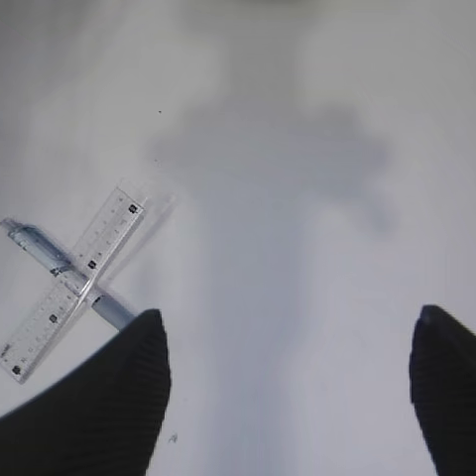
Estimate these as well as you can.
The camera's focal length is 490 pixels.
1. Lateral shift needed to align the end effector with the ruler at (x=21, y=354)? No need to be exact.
19 cm left
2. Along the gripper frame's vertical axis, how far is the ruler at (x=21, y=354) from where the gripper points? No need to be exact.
16 cm down
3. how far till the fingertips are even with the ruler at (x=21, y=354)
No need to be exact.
Roughly 19 cm
